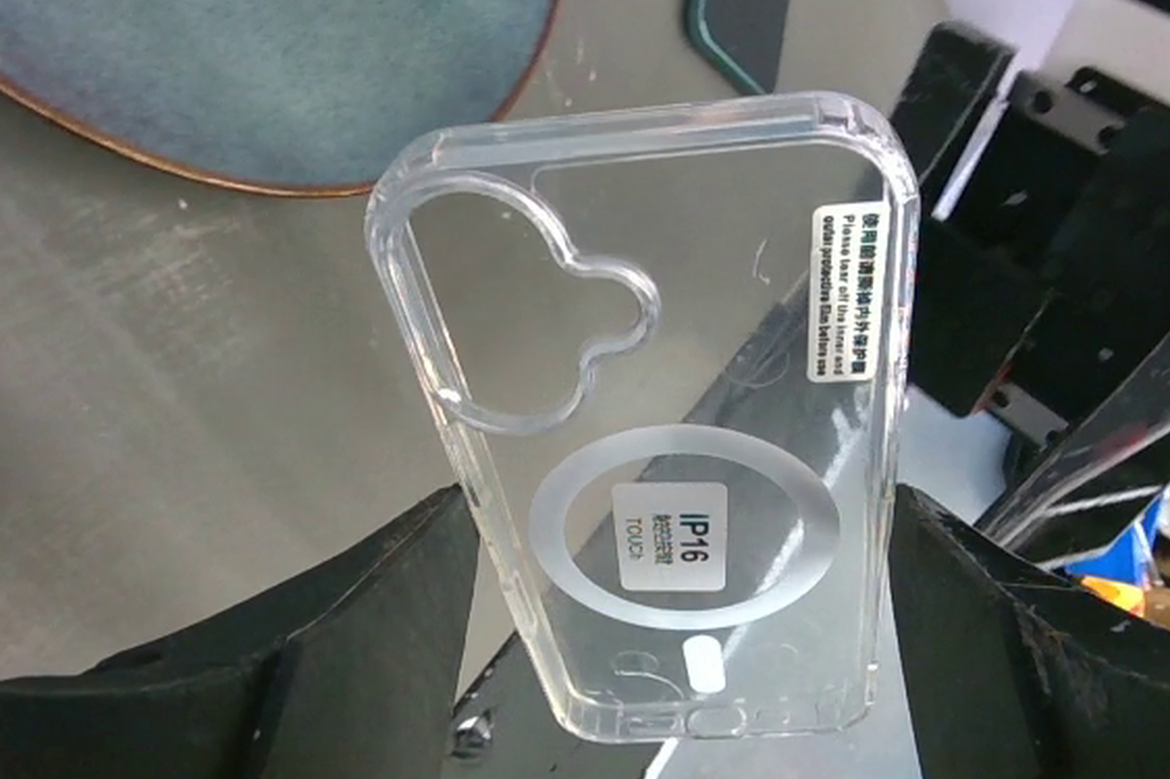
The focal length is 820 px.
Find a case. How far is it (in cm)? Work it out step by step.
Position in the image: (686, 512)
Endpoints: (447, 449), (900, 402)
Size in pixels = √((900 - 447)² + (449 - 402)²) = 455 px
Physical size ≈ 7.1 cm
Distance = focal length · physical size / size in pixels = 820 · 7.1 / 455 = 12.8 cm
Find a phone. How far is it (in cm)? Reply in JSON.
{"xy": [736, 13], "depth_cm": 38.6}
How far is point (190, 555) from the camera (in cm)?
22.3
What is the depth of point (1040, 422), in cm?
23.8
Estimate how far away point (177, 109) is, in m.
0.194
